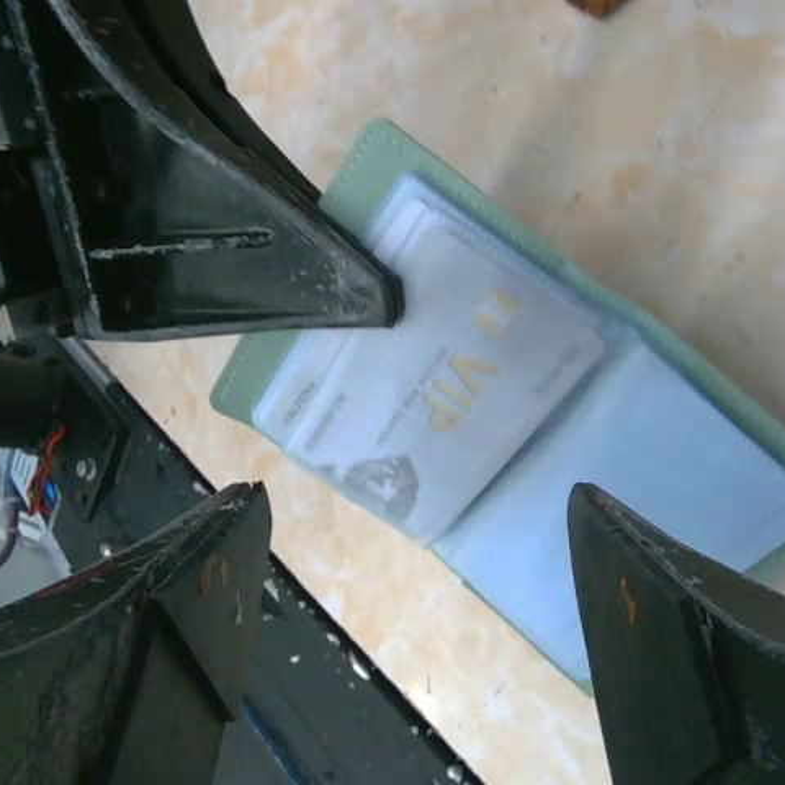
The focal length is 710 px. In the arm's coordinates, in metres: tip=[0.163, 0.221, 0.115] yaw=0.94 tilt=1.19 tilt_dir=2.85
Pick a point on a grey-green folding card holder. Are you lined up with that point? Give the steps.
Grey-green folding card holder: at (659, 458)
Going straight down, the gripper lands at: (623, 511)
Gap right in the picture ≈ 0.028 m
Gap up in the picture ≈ 0.011 m
Picture right, in the arm's axes = (cos(yaw), sin(yaw)) = (cos(0.94), sin(0.94)) = (0.590, 0.808)
Picture up, in the arm's axes = (-sin(yaw), cos(yaw)) = (-0.808, 0.590)
Move = gap right * picture right + gap up * picture up = 0.028 * (0.590, 0.808) + 0.011 * (-0.808, 0.590) = (0.008, 0.029) m
New position = tip + move = (0.163, 0.221) + (0.008, 0.029) = (0.171, 0.250) m
Distance to move = sqrt(0.008^2 + 0.029^2) = 0.030 m
Lined up (within 0.02 m)? 0.030 >= 0.02, so no
